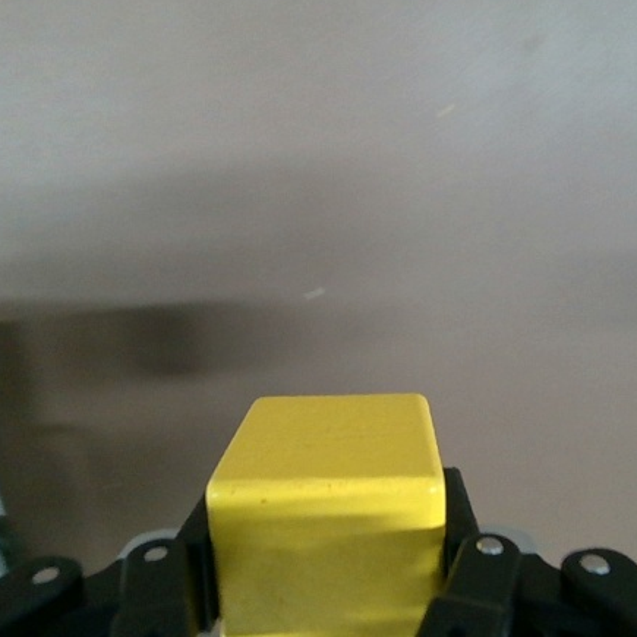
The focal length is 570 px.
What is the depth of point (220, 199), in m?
0.380
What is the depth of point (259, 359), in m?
0.412
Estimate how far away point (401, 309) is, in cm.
40.1
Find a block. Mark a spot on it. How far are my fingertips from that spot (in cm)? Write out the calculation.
Where the fingertips would meet: at (338, 494), depth ≈ 16.4 cm
Block: at (328, 504), depth ≈ 11.8 cm
Ahead = object depth - fingertip depth = 11.8 - 16.4 = -4.6 cm
Right of the fingertips ≈ 0.1 cm
Down from the fingertips ≈ -1.5 cm
Distance = √(ahead² + right² + down²) = √((-4.6)² + 0.1² + (-1.5)²) = 4.8 cm
